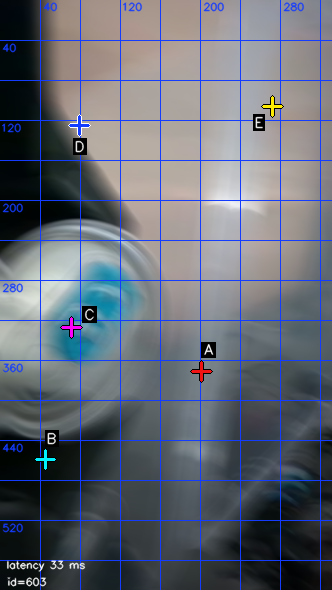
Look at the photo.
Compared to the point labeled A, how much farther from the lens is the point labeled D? 75mm
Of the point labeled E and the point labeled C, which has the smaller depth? the point labeled C
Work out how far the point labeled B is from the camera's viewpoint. 81mm
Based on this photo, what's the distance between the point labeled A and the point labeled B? 70mm
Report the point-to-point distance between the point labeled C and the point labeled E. 360mm
